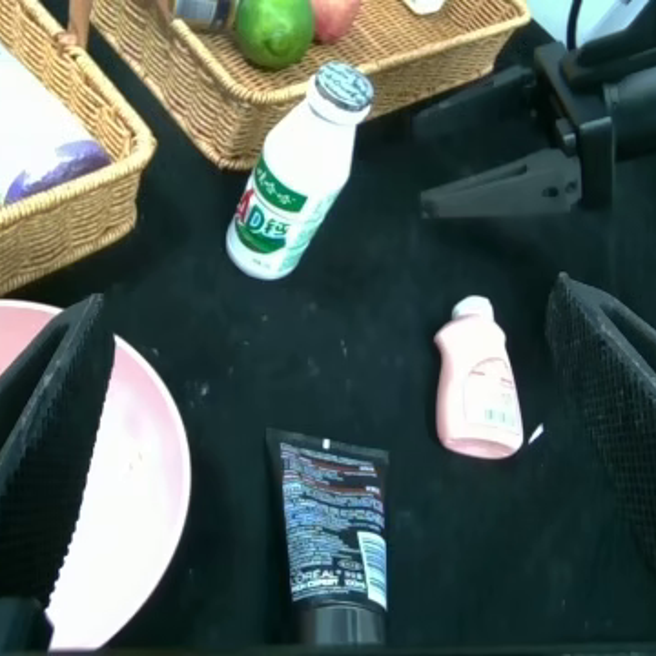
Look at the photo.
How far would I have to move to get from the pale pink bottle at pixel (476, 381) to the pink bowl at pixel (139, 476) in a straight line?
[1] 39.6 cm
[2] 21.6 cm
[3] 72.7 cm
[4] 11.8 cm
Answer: 2
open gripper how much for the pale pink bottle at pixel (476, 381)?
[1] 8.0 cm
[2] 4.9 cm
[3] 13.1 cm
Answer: 2
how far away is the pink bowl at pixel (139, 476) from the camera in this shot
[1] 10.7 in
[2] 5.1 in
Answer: 1
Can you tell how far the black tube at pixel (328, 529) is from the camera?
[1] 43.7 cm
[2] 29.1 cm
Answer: 2
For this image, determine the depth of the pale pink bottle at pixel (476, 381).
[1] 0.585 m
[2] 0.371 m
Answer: 2
